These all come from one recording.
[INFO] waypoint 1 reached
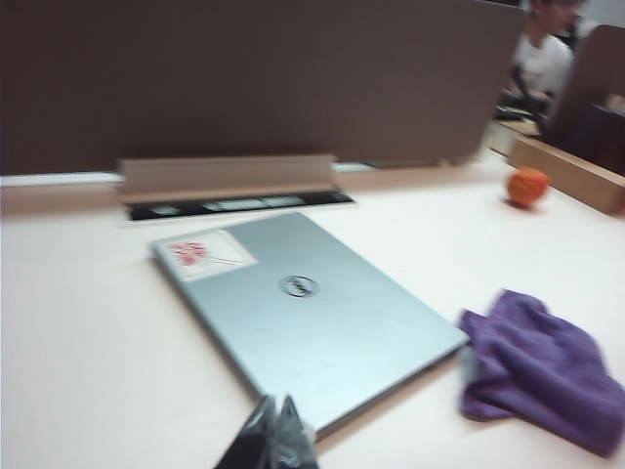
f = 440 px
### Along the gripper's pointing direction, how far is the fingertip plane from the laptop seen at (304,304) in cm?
I'd say 32.6 centimetres.

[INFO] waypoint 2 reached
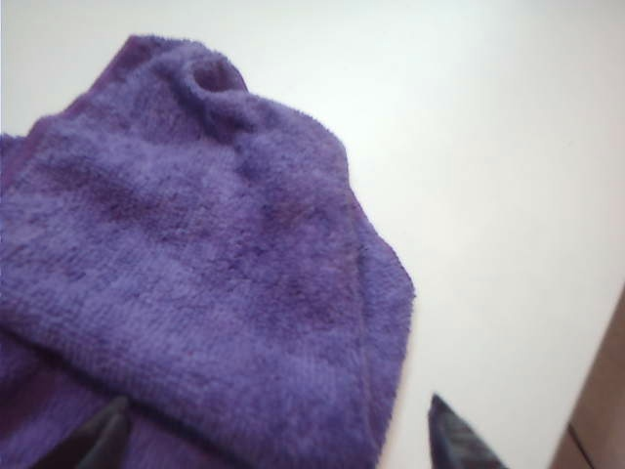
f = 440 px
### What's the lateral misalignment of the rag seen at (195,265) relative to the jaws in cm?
Roughly 3.6 centimetres to the left.

